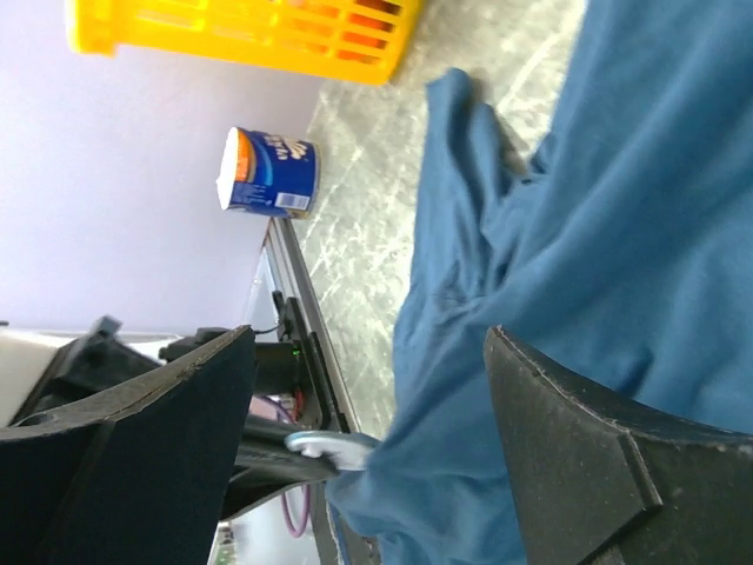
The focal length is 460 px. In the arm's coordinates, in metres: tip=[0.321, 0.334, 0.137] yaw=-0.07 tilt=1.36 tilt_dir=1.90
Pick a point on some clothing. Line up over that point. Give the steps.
Clothing: at (610, 256)
Going straight down, the gripper lands at: (580, 352)
Offset right in the picture ≈ 0.022 m
Offset up in the picture ≈ 0.036 m
Picture right, in the arm's axes = (cos(yaw), sin(yaw)) = (cos(-0.07), sin(-0.07)) = (0.998, -0.070)
Picture up, in the arm's axes = (-sin(yaw), cos(yaw)) = (0.070, 0.998)
Move = offset right × picture right + offset up × picture up = 0.022 × (0.998, -0.070) + 0.036 × (0.070, 0.998) = (0.024, 0.034) m
Target = tip + move = (0.321, 0.334) + (0.024, 0.034) = (0.345, 0.368) m
Length of the move = √(0.024² + 0.034²) = 0.042 m
Lined up before moving (within 0.02 m)? 0.042 ≥ 0.02, so no
